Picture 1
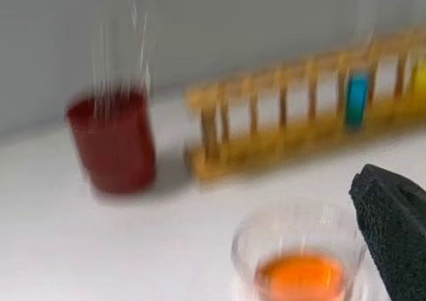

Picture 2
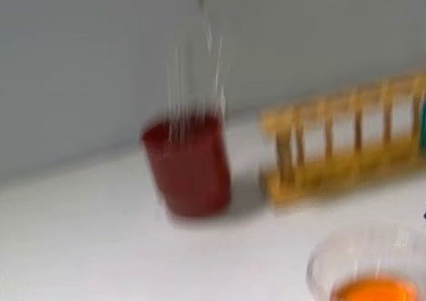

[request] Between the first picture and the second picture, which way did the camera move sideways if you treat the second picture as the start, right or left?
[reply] right
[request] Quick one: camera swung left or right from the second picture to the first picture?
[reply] right
